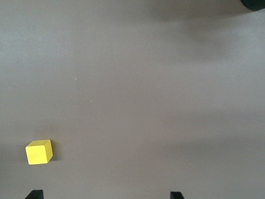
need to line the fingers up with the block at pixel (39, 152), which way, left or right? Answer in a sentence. In this image, the block at pixel (39, 152) sits on the gripper's left.
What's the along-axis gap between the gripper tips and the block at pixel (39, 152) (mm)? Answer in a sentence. Along the tool axis, the block at pixel (39, 152) sits beyond the tool tip by 371 millimetres.
